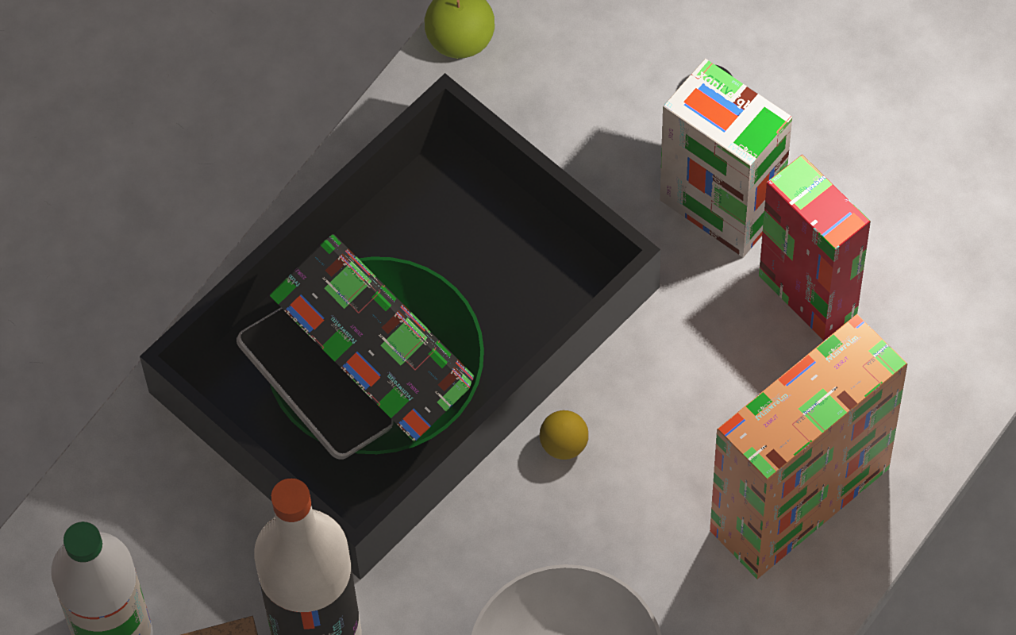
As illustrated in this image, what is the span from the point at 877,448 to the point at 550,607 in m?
0.308

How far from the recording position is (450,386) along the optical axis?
3.121 m

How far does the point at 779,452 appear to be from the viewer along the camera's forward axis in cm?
299.5

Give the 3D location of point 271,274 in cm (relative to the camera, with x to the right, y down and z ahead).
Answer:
(-20.9, -3.8, 327.8)

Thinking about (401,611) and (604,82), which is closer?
(401,611)

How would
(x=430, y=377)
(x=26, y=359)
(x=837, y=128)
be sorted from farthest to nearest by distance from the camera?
(x=26, y=359) > (x=837, y=128) > (x=430, y=377)

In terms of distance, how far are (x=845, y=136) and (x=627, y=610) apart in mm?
511

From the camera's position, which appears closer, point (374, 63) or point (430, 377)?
point (430, 377)

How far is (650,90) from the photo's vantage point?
338.9cm

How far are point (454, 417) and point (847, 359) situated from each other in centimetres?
36.5

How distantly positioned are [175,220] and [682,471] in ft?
4.200

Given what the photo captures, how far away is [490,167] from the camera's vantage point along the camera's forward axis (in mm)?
3355

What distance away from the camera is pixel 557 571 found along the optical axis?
313.8cm

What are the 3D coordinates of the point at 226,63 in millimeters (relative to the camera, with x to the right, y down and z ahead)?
(-336, -304, 4449)

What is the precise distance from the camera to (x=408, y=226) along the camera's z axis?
10.927 ft

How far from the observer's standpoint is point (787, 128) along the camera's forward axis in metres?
3.181

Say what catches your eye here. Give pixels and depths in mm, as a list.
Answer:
- ball [563, 434]: 3197 mm
- phone [313, 385]: 3193 mm

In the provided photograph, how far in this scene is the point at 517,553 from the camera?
319.5 cm
